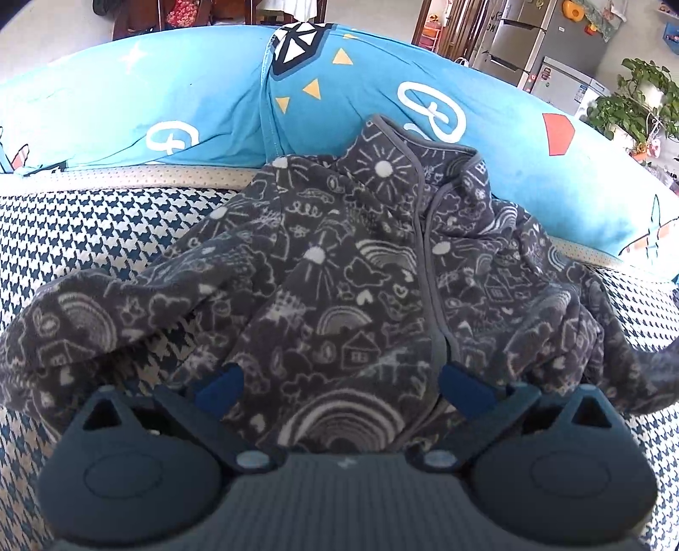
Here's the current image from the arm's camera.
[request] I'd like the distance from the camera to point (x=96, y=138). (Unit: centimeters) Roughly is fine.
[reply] It's about 27 centimeters away.
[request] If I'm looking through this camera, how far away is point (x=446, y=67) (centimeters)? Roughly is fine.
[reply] 26 centimeters, roughly.
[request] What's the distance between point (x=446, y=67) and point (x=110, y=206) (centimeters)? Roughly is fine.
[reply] approx 39 centimeters
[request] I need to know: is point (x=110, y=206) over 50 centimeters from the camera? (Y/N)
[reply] N
